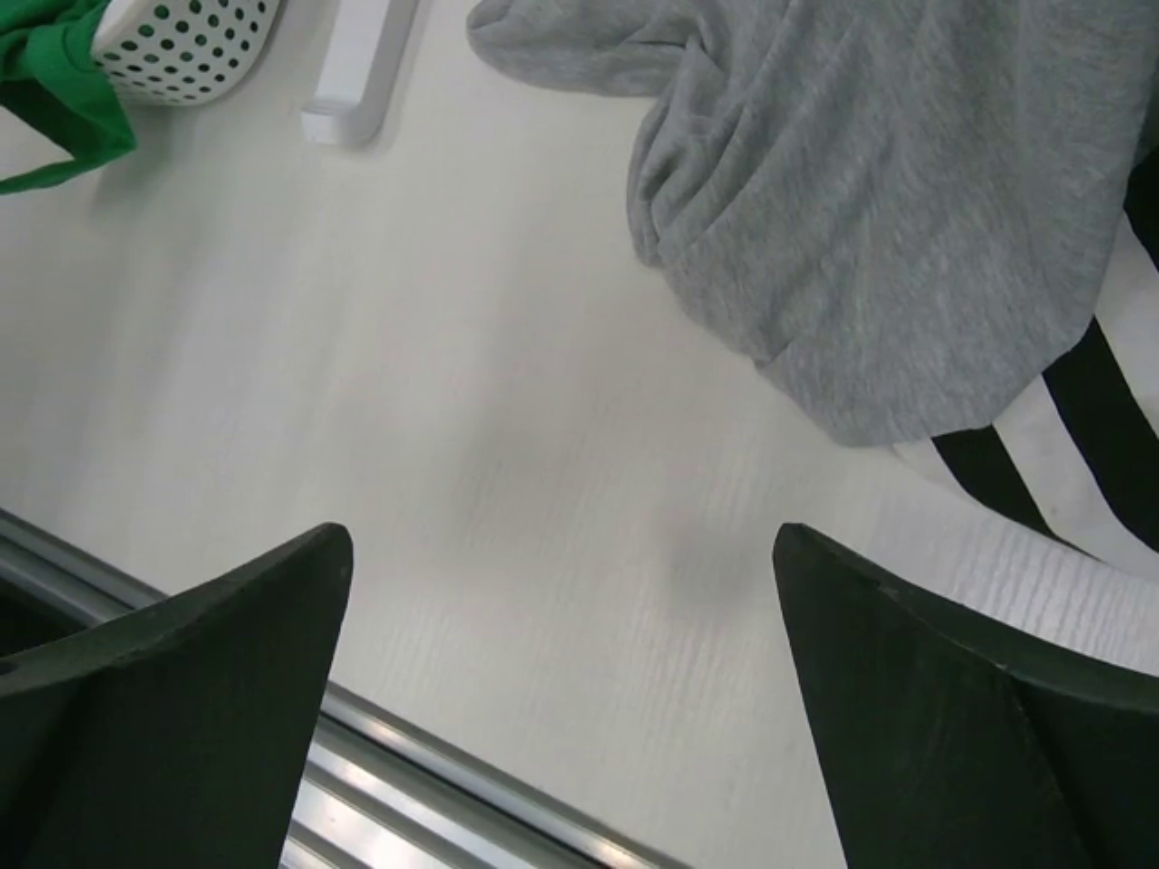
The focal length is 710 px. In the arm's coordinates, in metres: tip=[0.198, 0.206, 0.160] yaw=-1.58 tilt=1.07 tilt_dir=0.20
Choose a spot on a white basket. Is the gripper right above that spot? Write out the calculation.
White basket: at (167, 53)
Spot straight below the gripper: (696, 544)
Offset right in the image ~ -0.245 m
Offset up in the image ~ 0.238 m
Image right, in the arm's axes = (cos(yaw), sin(yaw)) = (cos(-1.58), sin(-1.58)) = (-0.009, -1.000)
Image up, in the arm's axes = (-sin(yaw), cos(yaw)) = (1.000, -0.009)
Move = offset right * image right + offset up * image up = -0.245 * (-0.009, -1.000) + 0.238 * (1.000, -0.009) = (0.240, 0.243) m
Goal = tip + move = (0.198, 0.206) + (0.240, 0.243) = (0.438, 0.449) m
Distance to move = sqrt(0.240**2 + 0.243**2) = 0.342 m
Lined up (within 0.02 m)? 0.342 >= 0.02, so no
